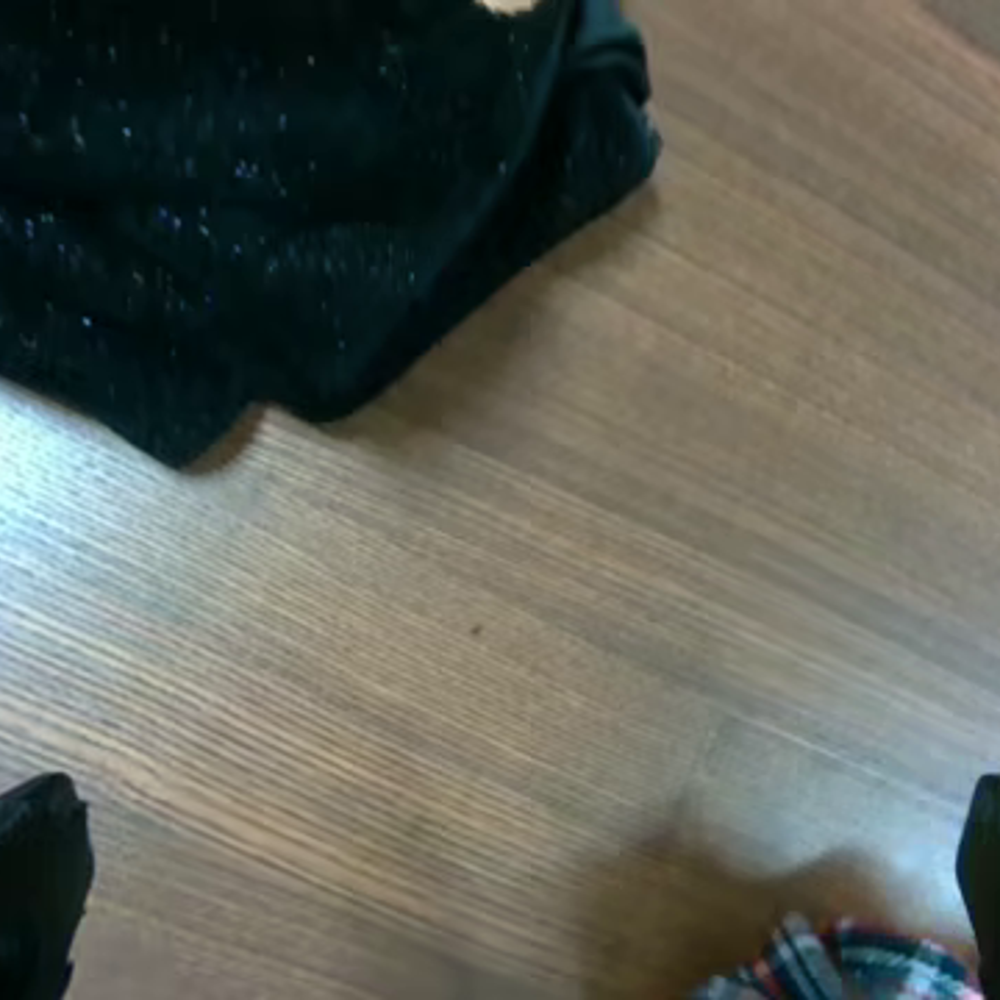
which direction does the plaid garment at (873, 962) need to be dragged to reach the black garment at (162, 204), right or left?

left

To land on the black garment at (162, 204), should the plaid garment at (873, 962) move up or down on screen?

up

fingertips past the plaid garment at (873, 962) after moving the gripper 9 centimeters forward? (Y/N)

N

